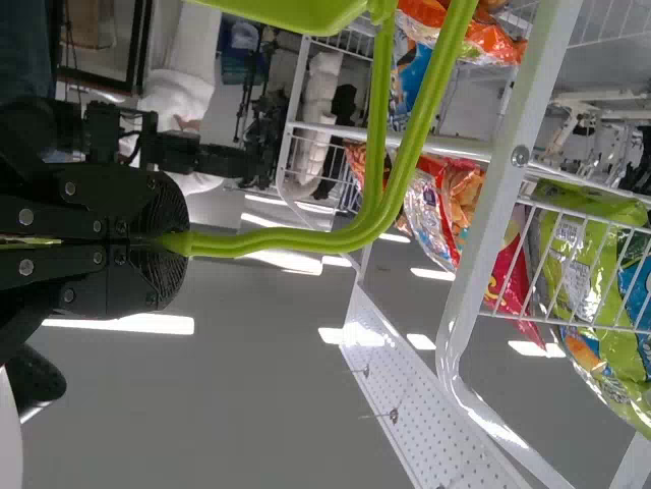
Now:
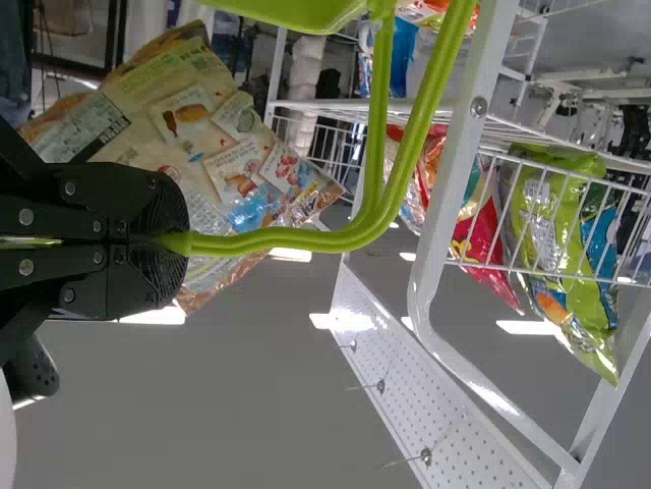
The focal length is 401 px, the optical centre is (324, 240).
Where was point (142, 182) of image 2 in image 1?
on the gripper
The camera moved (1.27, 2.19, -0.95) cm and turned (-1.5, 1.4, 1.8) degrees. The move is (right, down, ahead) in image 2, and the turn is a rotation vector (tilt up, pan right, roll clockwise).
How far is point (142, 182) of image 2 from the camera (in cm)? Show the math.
In image 1: it moves with the camera, so can't triangulate
Depth: about 14.1 cm
